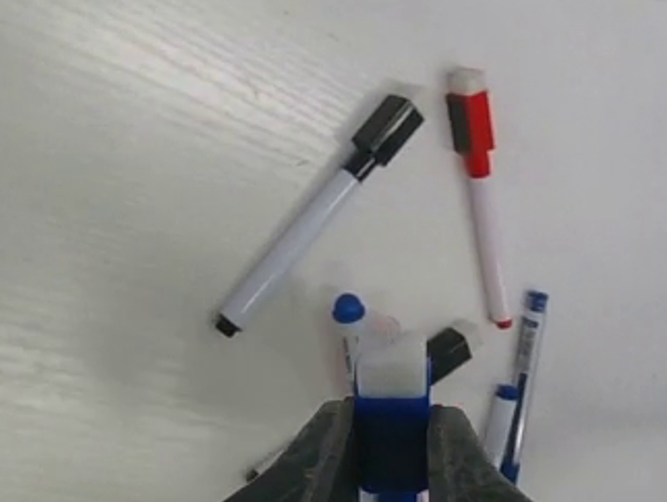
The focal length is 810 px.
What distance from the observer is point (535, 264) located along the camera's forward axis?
0.355 meters

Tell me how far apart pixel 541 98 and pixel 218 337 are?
0.533ft

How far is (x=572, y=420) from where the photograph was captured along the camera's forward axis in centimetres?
39.5

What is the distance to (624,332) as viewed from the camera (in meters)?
0.398

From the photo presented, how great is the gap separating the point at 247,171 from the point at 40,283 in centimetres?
7.4

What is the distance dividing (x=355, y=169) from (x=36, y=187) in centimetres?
10.3

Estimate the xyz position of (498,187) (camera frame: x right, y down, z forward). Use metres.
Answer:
(0.068, -0.026, 0.334)

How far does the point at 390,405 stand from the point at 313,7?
176mm

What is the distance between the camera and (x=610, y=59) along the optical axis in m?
0.347

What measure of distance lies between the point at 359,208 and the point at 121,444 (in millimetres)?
118

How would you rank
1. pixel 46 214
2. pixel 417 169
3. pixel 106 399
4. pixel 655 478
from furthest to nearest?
pixel 655 478 > pixel 417 169 > pixel 106 399 > pixel 46 214

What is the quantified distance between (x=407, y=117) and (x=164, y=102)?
3.24 inches

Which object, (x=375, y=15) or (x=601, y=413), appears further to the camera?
(x=601, y=413)

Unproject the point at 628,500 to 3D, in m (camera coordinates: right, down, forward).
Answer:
(0.169, 0.143, 0.438)

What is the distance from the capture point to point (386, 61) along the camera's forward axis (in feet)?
0.967

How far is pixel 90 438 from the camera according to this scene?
27.4 centimetres

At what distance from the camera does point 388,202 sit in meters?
0.309

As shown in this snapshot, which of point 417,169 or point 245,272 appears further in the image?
point 417,169

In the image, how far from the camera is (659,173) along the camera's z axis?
0.381 m

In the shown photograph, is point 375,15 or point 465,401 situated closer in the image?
point 375,15

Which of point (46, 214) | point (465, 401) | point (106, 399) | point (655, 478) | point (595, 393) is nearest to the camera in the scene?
point (46, 214)

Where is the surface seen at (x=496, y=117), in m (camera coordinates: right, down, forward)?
(0.065, -0.053, 0.324)

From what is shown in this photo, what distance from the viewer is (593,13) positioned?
1.103 ft
